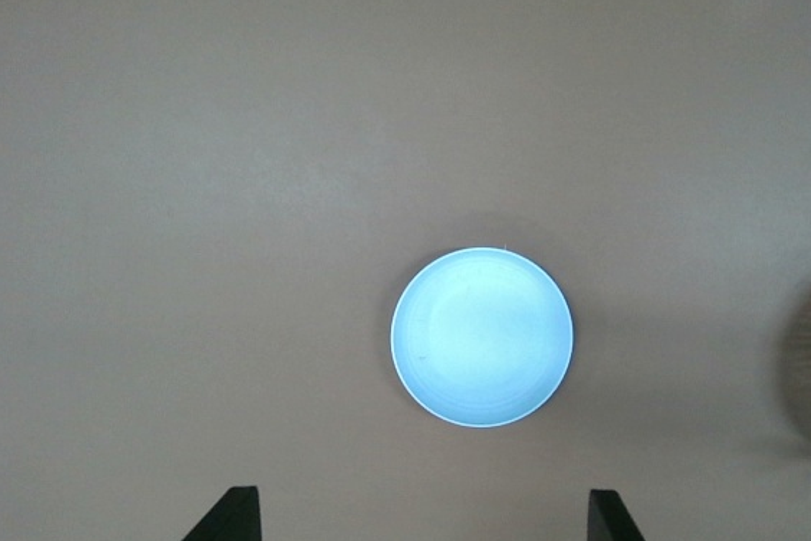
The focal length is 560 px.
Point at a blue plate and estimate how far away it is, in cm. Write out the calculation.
Position in the image: (483, 335)
Endpoints: (390, 338), (574, 338)
Apparent size = 574 − 390 = 184 px
Real size ≈ 20.2 cm
Depth = focal length × real size / apparent size = 560 × 20.2 / 184 = 61.5 cm
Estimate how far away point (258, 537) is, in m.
0.154
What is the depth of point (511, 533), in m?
0.665
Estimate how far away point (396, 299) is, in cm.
62.7
